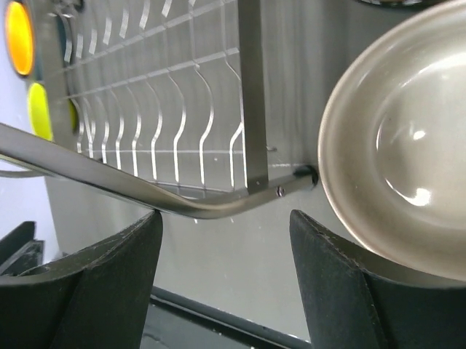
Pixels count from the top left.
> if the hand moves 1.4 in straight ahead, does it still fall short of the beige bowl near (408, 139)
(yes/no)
Yes
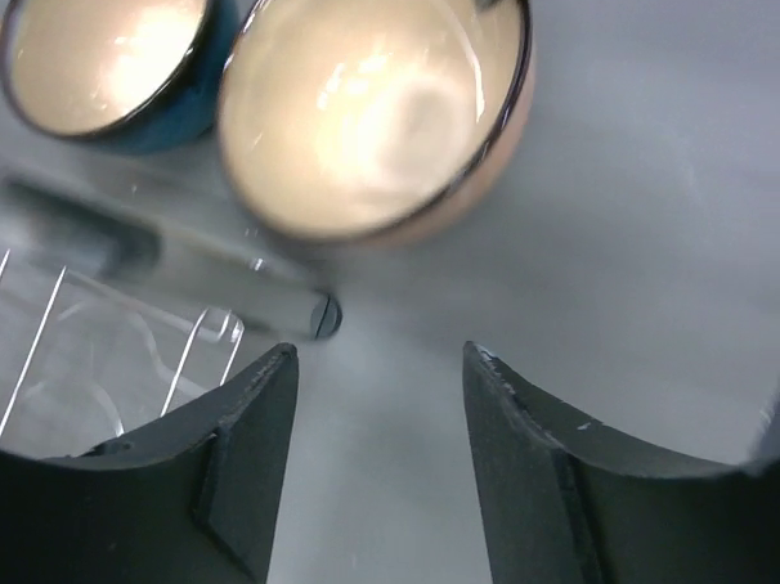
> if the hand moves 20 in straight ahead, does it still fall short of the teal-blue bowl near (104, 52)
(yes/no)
No
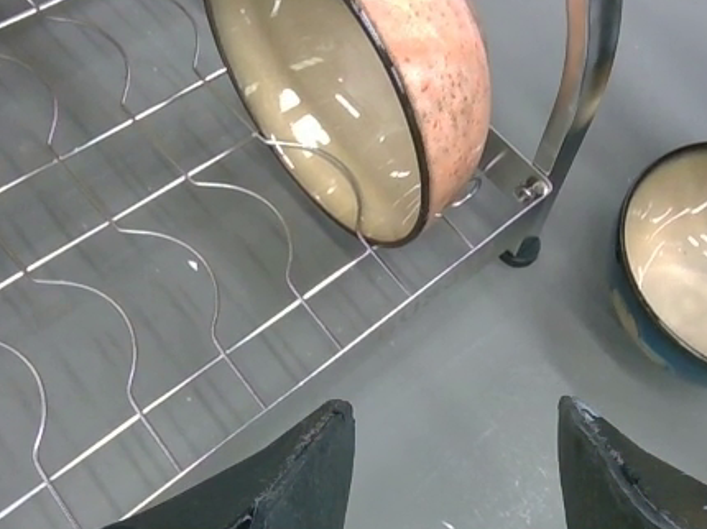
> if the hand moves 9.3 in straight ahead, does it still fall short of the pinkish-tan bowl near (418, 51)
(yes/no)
No
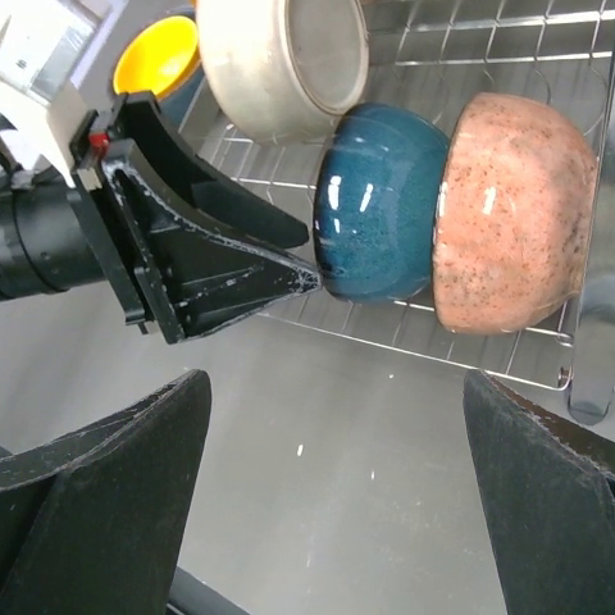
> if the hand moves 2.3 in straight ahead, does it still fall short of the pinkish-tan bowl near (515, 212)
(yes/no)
Yes
